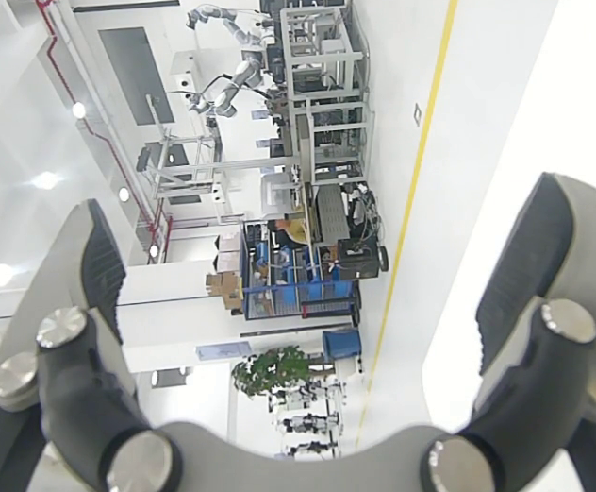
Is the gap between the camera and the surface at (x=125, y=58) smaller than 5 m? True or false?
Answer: False
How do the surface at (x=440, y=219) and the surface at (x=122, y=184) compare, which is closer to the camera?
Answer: The surface at (x=440, y=219)
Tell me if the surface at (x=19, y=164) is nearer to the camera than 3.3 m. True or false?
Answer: False
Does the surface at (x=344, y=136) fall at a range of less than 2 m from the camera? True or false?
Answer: False
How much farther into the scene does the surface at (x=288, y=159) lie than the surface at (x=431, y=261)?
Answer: Approx. 1.76 m
